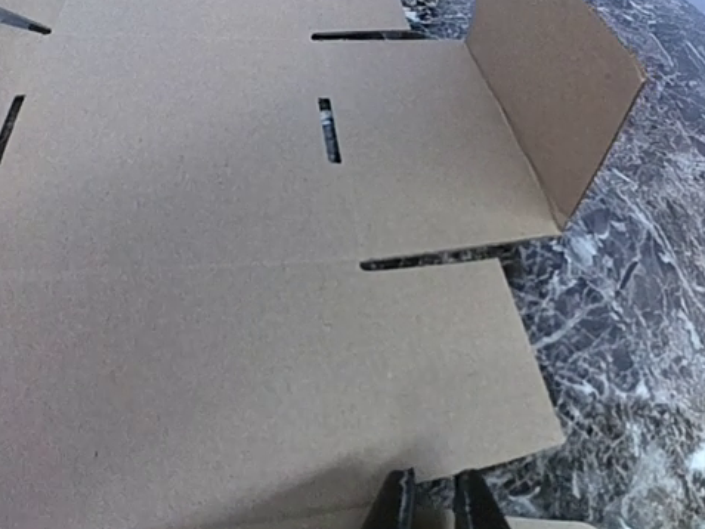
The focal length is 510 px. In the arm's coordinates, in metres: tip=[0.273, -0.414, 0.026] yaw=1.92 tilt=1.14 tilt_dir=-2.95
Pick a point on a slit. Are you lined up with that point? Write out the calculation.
Slit: pixel (18, 101)
Going straight down, the gripper lands at: (423, 499)
Offset right in the image ≈ -0.141 m
Offset up in the image ≈ 0.092 m
Image right, in the arm's axes = (cos(yaw), sin(yaw)) = (cos(1.92), sin(1.92)) = (-0.342, 0.940)
Image up, in the arm's axes = (-sin(yaw), cos(yaw)) = (-0.940, -0.342)
Move = offset right * image right + offset up * image up = -0.141 * (-0.342, 0.940) + 0.092 * (-0.940, -0.342) = (-0.038, -0.164) m
New position = tip + move = (0.273, -0.414) + (-0.038, -0.164) = (0.235, -0.578) m
Length of the move = sqrt((-0.038)^2 + (-0.164)^2) = 0.168 m
Lined up (within 0.02 m)? 0.168 >= 0.02, so no
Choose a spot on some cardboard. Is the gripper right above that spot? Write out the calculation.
Cardboard: pixel (189, 352)
Going straight down, the gripper lands at: (423, 499)
Offset right in the image ≈ -0.056 m
Offset up in the image ≈ 0.026 m
Image right, in the arm's axes = (cos(yaw), sin(yaw)) = (cos(1.92), sin(1.92)) = (-0.342, 0.940)
Image up, in the arm's axes = (-sin(yaw), cos(yaw)) = (-0.940, -0.342)
Move = offset right * image right + offset up * image up = -0.056 * (-0.342, 0.940) + 0.026 * (-0.940, -0.342) = (-0.005, -0.062) m
New position = tip + move = (0.273, -0.414) + (-0.005, -0.062) = (0.268, -0.476) m
Length of the move = sqrt((-0.005)^2 + (-0.062)^2) = 0.062 m
Lined up (within 0.02 m)? 0.062 >= 0.02, so no
